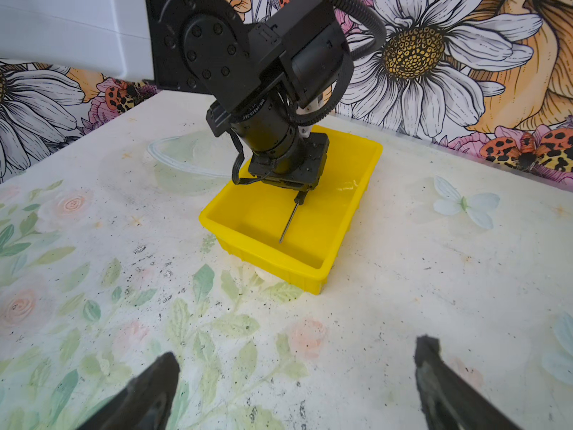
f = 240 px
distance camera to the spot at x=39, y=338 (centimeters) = 31.5
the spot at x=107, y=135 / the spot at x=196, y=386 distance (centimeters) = 57.5
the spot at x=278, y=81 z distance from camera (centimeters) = 21.6
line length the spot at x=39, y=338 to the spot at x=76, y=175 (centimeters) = 31.5
